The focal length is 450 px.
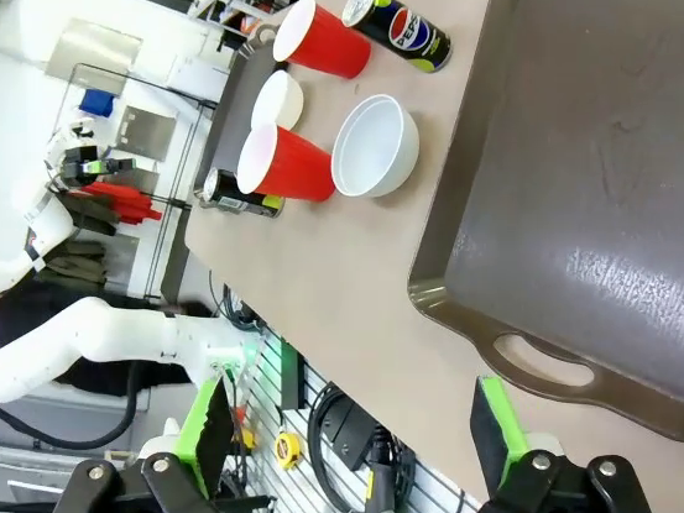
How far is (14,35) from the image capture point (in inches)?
119.89

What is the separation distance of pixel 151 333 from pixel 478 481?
0.762 meters

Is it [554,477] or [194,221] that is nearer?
[554,477]

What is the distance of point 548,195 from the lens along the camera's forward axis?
322mm

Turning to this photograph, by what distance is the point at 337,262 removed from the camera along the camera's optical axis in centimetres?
54.2

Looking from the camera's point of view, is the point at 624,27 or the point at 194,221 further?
the point at 194,221

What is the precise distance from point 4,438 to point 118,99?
347.4 centimetres

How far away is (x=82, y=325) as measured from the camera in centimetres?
77.1

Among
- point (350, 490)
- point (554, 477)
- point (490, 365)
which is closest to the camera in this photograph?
point (554, 477)

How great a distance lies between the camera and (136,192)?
13.313 feet

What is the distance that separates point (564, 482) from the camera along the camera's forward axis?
0.278 ft

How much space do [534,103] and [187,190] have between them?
4.364 metres

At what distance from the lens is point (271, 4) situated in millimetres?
2643

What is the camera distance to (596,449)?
253 mm

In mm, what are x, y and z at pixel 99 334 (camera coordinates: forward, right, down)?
(781, -473, 151)

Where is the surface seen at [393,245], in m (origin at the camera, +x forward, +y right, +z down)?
(0.466, 0.054, -0.012)

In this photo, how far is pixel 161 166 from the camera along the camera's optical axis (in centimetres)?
414.3

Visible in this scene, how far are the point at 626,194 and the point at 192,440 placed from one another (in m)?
0.304

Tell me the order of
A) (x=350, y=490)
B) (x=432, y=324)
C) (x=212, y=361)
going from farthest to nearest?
(x=212, y=361)
(x=350, y=490)
(x=432, y=324)

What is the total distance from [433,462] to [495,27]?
0.405 meters

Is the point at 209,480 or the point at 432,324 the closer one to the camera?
the point at 209,480

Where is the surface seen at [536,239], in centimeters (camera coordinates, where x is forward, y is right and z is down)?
(32.6, 15.0, -1.4)

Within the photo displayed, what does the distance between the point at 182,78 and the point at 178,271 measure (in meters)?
1.871
